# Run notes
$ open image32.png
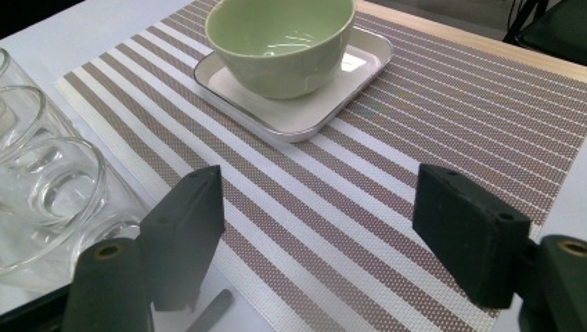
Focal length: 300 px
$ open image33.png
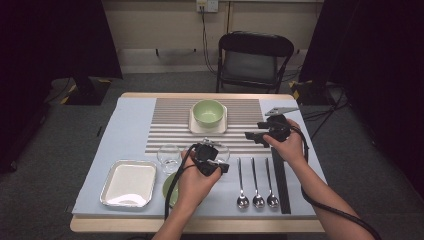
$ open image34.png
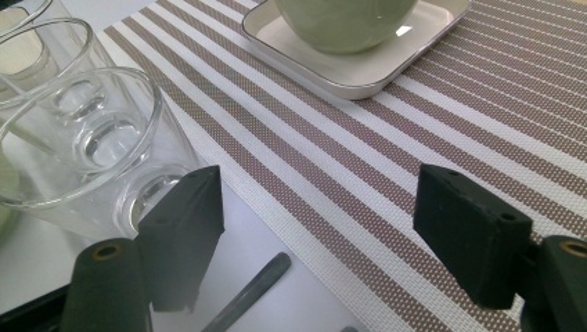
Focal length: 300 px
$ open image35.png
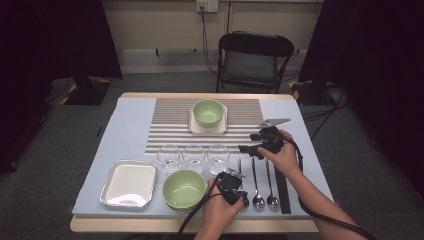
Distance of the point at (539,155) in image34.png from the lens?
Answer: 17.4 cm
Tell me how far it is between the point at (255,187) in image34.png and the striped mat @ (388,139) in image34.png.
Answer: 9.2 cm
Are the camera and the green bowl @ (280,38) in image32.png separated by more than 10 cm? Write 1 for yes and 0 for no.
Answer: 1
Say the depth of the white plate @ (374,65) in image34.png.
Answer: 23.1 cm
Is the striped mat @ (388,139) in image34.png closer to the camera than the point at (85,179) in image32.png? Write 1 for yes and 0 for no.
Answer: 1
